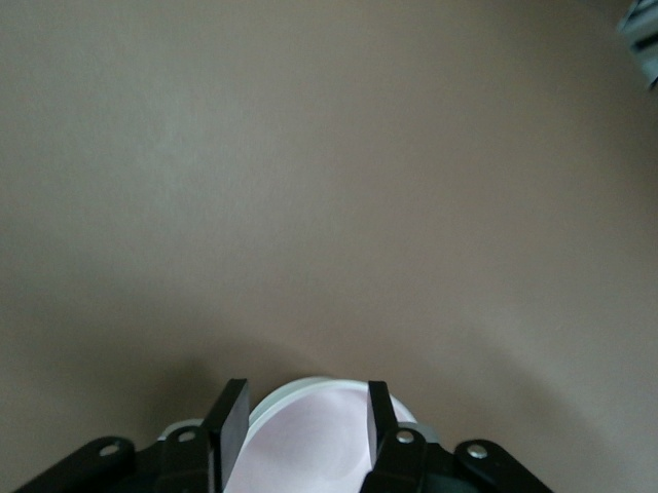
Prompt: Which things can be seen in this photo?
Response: A black two-fingered gripper, a pale round bowl-like object, a plain beige surface and part of a striped object are in view.

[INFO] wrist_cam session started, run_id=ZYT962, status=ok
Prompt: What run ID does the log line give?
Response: ZYT962

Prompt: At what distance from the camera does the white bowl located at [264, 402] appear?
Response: The white bowl located at [264, 402] sits about 23.9cm away.

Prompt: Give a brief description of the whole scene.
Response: A black gripper reaches in from the bottom edge, with a pale, rounded bowl-like object between its fingers. Most of the view is a plain beige surface with soft shadows, and a bit of something striped shows in the upper right corner.

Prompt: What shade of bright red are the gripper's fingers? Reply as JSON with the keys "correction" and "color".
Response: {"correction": "The gripper's fingers are not red", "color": "black"}

